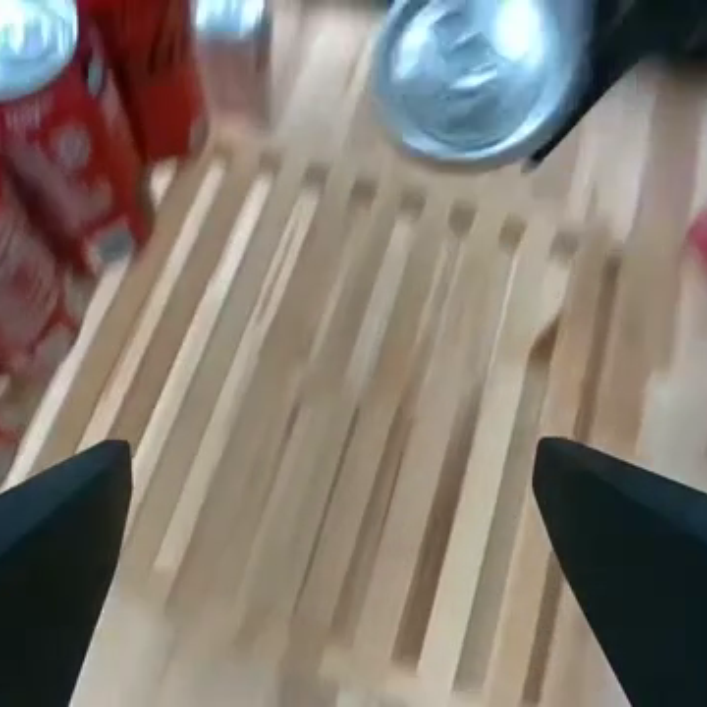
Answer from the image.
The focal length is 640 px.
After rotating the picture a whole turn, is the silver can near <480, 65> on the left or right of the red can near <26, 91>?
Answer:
right
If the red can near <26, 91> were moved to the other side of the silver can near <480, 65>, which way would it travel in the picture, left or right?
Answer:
right
